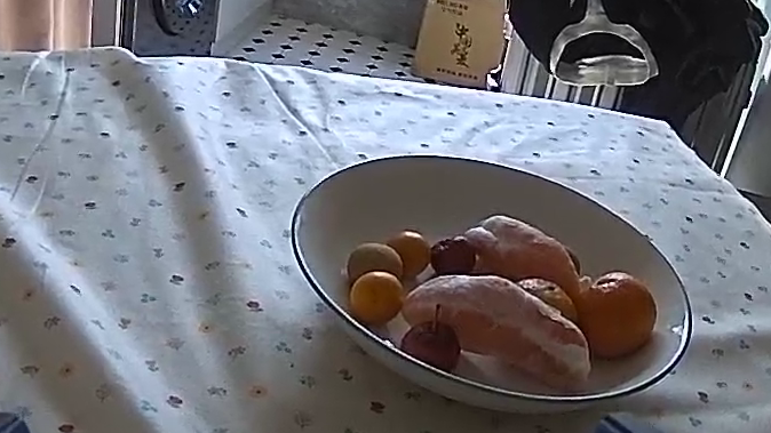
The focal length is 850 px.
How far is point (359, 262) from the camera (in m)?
0.43
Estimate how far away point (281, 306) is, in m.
0.42
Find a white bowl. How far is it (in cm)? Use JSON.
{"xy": [435, 195], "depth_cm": 49.4}
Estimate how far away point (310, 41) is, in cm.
289.3
